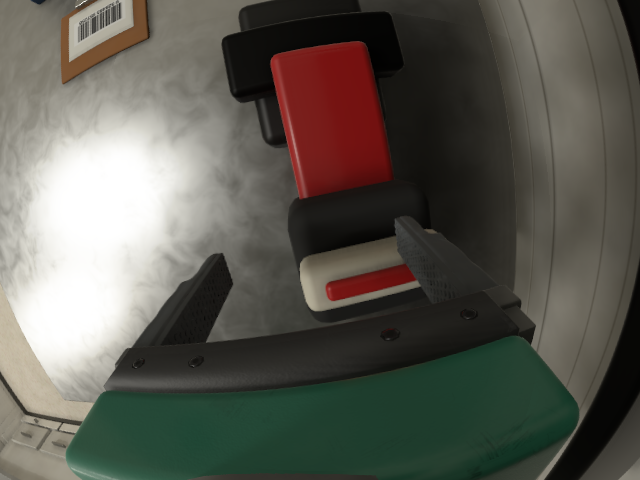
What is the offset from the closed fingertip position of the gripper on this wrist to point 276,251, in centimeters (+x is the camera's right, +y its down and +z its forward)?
(-6.6, 1.1, 29.7)

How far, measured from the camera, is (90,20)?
0.319 meters

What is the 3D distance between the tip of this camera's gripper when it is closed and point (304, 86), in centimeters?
16.8

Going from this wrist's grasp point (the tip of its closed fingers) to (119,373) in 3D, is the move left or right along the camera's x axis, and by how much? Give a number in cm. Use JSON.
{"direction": "left", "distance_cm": 5.2}

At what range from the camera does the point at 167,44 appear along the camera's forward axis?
1.211ft

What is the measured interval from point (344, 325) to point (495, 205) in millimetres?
542

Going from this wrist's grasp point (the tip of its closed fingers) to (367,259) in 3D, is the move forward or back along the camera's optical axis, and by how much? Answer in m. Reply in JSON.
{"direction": "forward", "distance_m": 0.032}

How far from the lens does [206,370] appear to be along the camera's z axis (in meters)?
0.065

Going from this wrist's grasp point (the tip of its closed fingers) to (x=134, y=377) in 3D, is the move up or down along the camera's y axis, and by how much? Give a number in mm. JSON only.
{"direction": "down", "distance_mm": 30}

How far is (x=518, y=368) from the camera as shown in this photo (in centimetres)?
4.4

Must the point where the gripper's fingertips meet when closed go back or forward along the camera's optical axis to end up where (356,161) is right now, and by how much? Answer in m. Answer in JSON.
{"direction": "forward", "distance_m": 0.092}

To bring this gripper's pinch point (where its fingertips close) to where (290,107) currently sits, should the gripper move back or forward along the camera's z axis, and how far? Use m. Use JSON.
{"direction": "forward", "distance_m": 0.072}

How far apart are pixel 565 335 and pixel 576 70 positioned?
0.809 metres

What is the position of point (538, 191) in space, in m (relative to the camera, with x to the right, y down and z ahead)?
(0.712, -0.158, 0.766)

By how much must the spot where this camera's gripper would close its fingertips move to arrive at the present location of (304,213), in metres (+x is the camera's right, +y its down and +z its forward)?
(-0.007, -0.030, 0.058)

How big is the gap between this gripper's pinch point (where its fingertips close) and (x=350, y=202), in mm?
77

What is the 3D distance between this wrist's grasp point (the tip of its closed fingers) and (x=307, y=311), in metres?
0.354

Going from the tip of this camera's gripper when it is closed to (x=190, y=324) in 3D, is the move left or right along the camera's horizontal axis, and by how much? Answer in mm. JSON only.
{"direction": "left", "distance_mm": 54}

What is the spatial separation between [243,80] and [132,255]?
14.90 inches

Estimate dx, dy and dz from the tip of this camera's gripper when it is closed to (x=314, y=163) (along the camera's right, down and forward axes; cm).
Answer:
(0.1, -8.1, 8.9)
